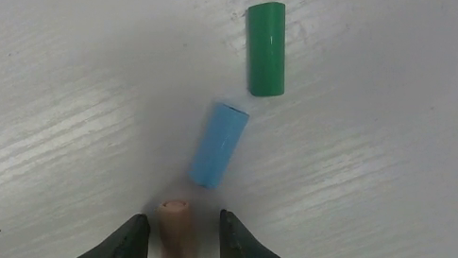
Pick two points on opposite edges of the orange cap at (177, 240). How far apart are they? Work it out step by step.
True span: about 1.4 cm
Opposite edges: (160, 242), (196, 239)
Apparent span = sqrt((196 - 160)^2 + (242 - 239)^2) = 36 px
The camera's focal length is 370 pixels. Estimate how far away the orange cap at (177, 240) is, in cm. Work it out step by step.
Distance from the camera = focal length * true span / apparent span = 370 * 1.4 / 36 = 14.4 cm
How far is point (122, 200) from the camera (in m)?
0.15
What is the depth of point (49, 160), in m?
0.14
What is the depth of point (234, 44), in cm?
13.3
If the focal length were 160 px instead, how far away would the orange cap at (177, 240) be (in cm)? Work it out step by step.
Distance from the camera = focal length * true span / apparent span = 160 * 1.4 / 36 = 6.2 cm
